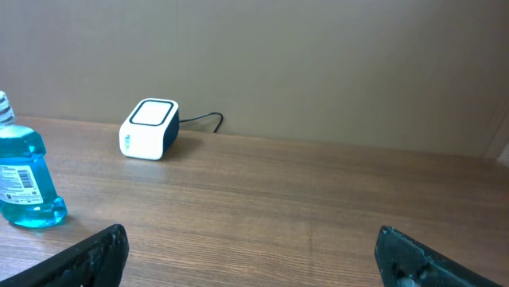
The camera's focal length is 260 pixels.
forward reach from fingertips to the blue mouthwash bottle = 18.4 cm
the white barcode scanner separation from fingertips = 44.9 cm
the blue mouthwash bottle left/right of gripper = Left
